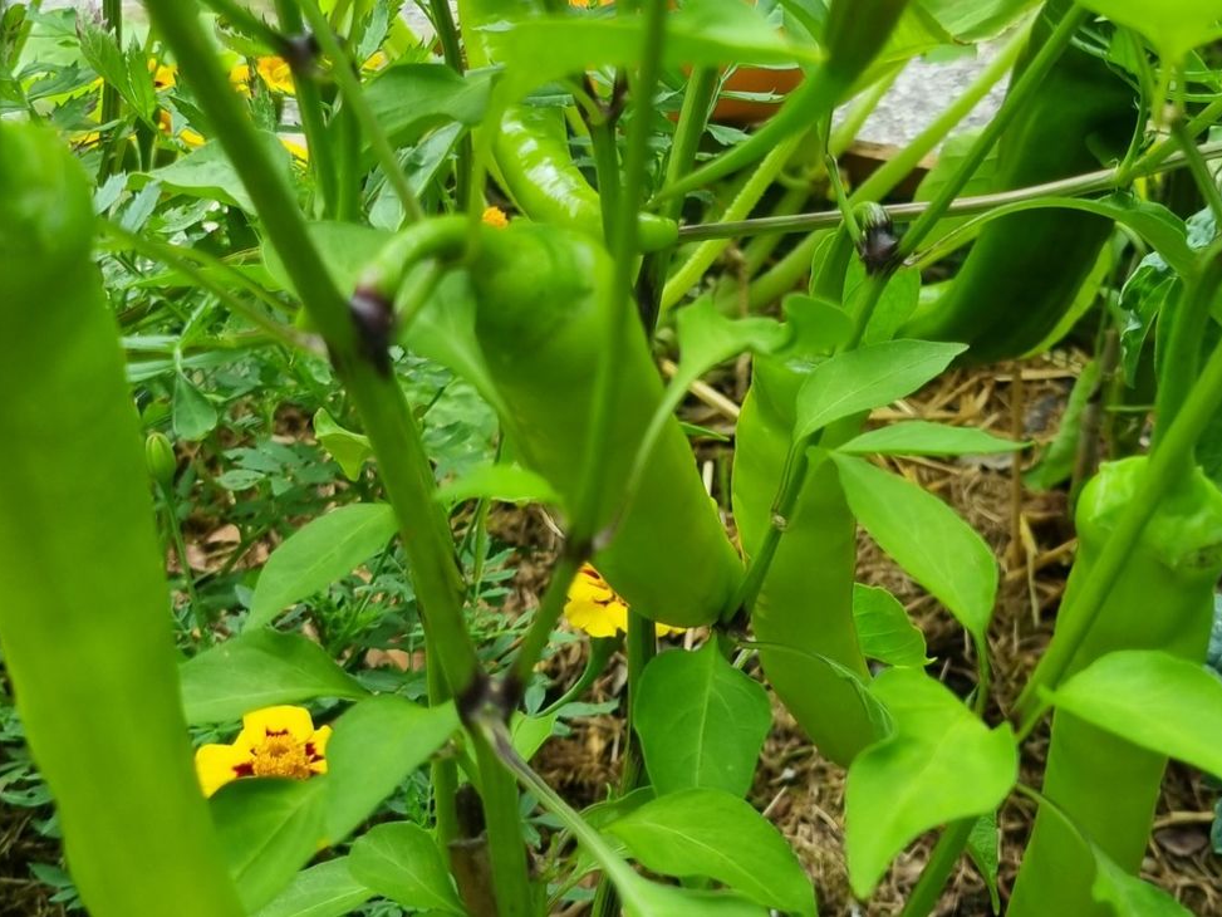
the yellow marigold flower located at (266, 749) distance to camera ... 559 millimeters
the green leaf located at (1178, 719) distance from lens ... 363 millimeters
less depth (the point at (647, 578) vs the point at (27, 217)) ... The point at (27, 217)
viewer distance to the point at (88, 671) ... 353 millimeters
the point at (482, 706) depth estimate ... 377 millimeters
